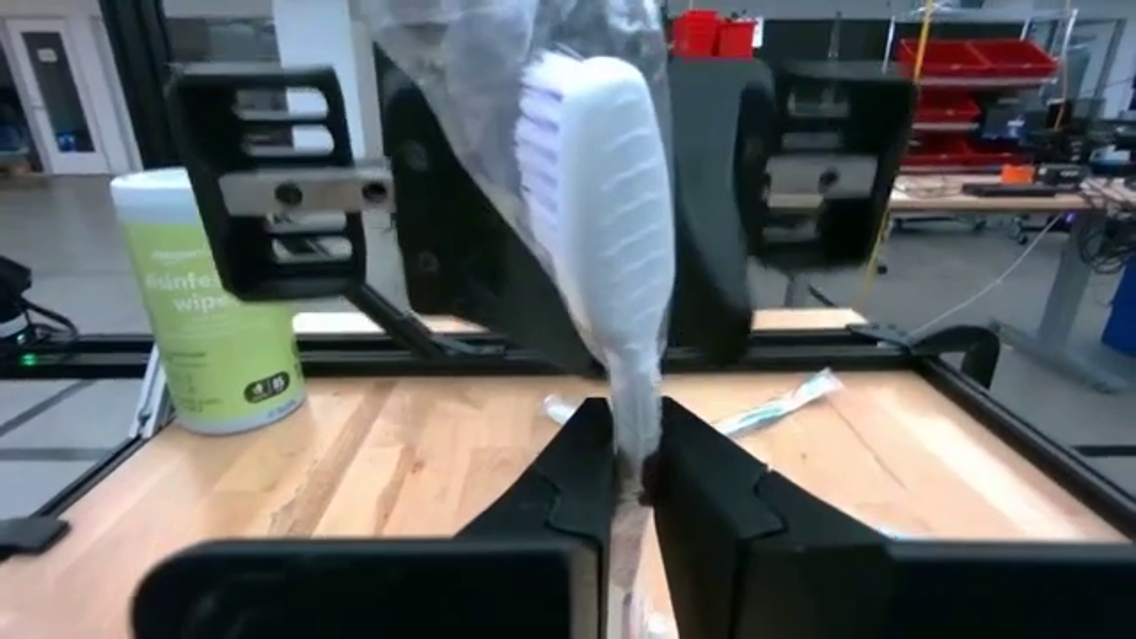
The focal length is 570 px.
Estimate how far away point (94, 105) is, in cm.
477.1
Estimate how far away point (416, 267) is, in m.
0.141
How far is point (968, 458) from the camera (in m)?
0.447
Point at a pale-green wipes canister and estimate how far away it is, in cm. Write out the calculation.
Pixel: (226, 338)
Endpoints: (177, 169), (252, 428)
Apparent size = sqrt((252 - 177)^2 + (428 - 169)^2) = 270 px
Actual size ≈ 21.6 cm
Depth = focal length * actual size / apparent size = 570 * 21.6 / 270 = 45.6 cm
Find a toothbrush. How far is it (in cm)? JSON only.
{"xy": [590, 139], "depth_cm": 6.7}
